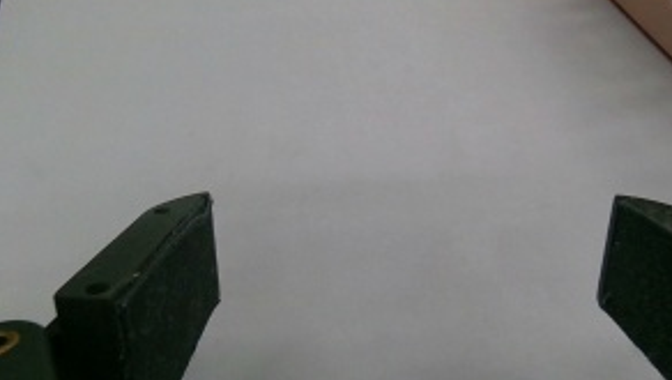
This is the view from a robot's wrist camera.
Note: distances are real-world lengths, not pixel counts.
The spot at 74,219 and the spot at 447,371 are 112 millimetres apart.
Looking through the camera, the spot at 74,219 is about 148 millimetres away.
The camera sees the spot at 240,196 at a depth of 152 millimetres.
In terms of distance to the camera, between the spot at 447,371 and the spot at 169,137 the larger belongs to the spot at 169,137.
